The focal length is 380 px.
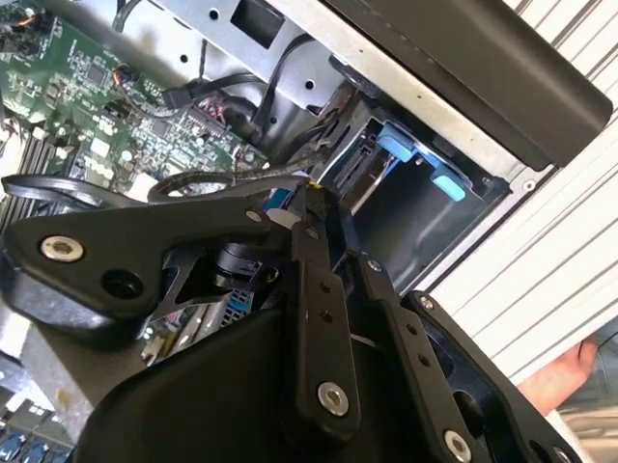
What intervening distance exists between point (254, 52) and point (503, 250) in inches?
11.46

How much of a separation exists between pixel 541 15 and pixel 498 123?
7.67 inches

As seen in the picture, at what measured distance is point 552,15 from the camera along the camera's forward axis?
0.274 metres

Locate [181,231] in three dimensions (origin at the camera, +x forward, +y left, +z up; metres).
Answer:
(0.087, 0.029, 0.000)

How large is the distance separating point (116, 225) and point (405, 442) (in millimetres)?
70

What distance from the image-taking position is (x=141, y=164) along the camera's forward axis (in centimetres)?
32.1

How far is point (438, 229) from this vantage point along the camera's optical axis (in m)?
0.210

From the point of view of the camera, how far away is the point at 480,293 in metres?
0.388

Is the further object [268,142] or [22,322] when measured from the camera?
[268,142]

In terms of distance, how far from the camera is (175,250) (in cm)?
8.6

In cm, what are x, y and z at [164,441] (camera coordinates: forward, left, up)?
(5.3, 2.0, -3.0)

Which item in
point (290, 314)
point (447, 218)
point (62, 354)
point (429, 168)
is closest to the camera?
point (62, 354)

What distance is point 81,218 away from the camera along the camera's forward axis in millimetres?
75

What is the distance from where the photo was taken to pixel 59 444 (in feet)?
1.083

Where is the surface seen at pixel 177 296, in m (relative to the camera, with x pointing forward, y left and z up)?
(0.097, 0.033, -0.017)

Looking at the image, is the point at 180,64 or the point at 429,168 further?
the point at 180,64

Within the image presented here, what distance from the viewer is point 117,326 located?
2.51 inches

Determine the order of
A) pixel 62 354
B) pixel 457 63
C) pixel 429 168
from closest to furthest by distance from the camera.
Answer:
pixel 62 354 → pixel 457 63 → pixel 429 168

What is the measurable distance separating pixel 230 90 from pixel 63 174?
0.527ft

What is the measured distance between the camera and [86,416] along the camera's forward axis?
58 mm

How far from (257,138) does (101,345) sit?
0.265 metres

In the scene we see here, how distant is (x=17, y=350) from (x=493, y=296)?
40.5 cm

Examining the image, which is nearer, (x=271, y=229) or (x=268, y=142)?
(x=271, y=229)
